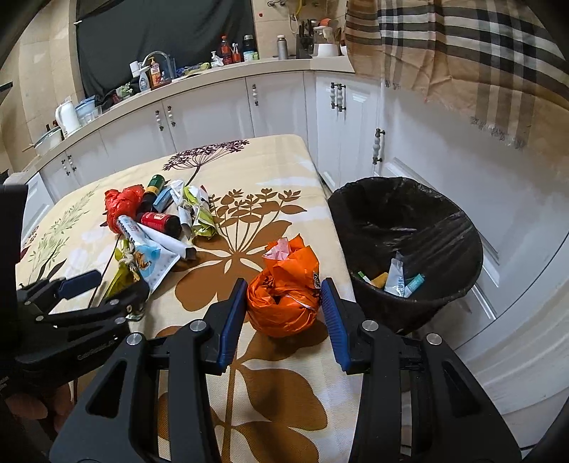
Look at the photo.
Looking at the picture, what's the actual width of the crumpled orange plastic bag? Answer in cm. Answer in a sentence.
Edge to edge, the crumpled orange plastic bag spans 3.8 cm.
camera to the black-lined trash bin distance pls
Answer in cm. Answer in a sentence.
In camera coordinates, the black-lined trash bin has a depth of 33.5 cm.
Based on this photo, what's the distance between the crumpled orange plastic bag located at (285, 296) and the black-lined trash bin located at (441, 214)? Answer in cm. Answer in a sentence.
The distance separating the crumpled orange plastic bag and the black-lined trash bin is roughly 37.4 cm.
